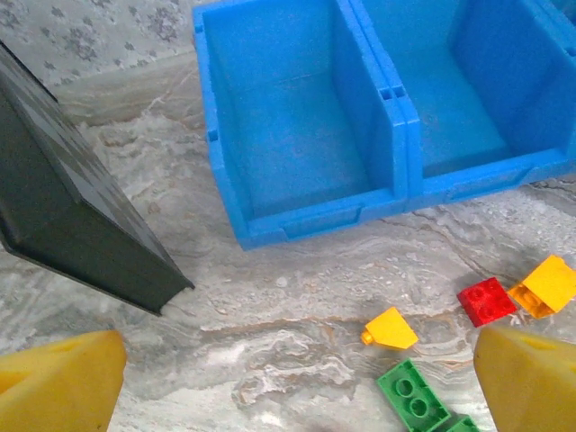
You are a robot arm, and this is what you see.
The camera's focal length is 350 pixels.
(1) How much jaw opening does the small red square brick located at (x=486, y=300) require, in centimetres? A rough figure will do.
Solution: 4 centimetres
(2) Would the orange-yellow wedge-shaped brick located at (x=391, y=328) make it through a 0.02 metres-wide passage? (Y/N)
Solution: N
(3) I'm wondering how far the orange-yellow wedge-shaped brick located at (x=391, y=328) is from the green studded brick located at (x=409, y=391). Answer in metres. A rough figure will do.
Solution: 0.05 metres
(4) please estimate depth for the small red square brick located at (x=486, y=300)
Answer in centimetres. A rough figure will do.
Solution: 29 centimetres
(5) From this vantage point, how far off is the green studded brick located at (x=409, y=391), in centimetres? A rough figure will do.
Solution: 27 centimetres
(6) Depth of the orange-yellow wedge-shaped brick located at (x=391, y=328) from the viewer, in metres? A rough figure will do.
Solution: 0.28 metres
